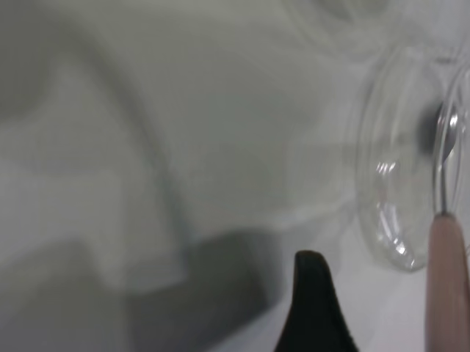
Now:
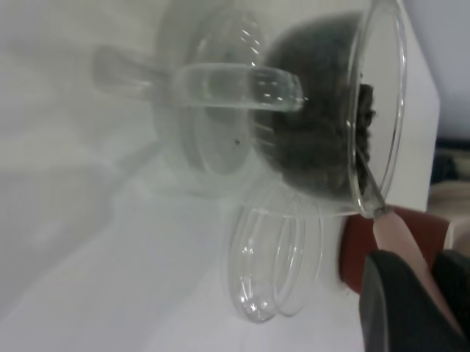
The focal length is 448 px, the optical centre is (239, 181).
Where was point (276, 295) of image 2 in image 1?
[429, 231]
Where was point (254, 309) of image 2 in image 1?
[402, 252]
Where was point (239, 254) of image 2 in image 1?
[372, 171]
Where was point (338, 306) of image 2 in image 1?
out of view
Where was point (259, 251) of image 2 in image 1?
[402, 167]
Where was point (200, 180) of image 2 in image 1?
[301, 42]
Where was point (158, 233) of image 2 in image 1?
[238, 131]
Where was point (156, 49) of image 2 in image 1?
out of view
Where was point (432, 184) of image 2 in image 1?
out of view
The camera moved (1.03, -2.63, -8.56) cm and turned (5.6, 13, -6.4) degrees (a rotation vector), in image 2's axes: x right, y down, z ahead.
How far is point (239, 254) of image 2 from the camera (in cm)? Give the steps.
Match in image 1: (372, 171)
Lens distortion: small
Without the rotation = (372, 171) rotated by (-5.6, -13, 6.4) degrees = (265, 223)
Shift in y = 223 - 254 = -31 px
Pixels from centre = 223 - 181 = 42 px
Depth = (focal length × move down - pixels from centre × move ahead) / shift = (448 × (-2.63) - 42 × (-8.56)) / (-31) = (-1178.24 - (-359.52)) / (-31) = -818.72 / (-31) = 26.4 cm
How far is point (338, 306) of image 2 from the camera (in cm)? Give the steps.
Match in image 1: out of view, so can't triangulate
Depth ≈ 45.5 cm
